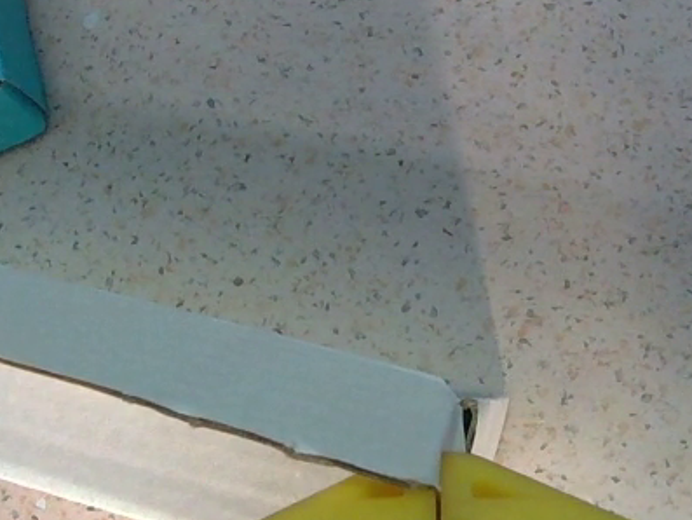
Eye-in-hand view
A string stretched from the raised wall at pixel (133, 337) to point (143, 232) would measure 180 mm.
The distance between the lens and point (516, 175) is 238 mm.
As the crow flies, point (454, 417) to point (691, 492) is 155 mm.
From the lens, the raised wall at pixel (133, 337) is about 98 mm away.
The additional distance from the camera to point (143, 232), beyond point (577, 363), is 52 mm.
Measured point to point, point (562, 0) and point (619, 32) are 26 mm apart.
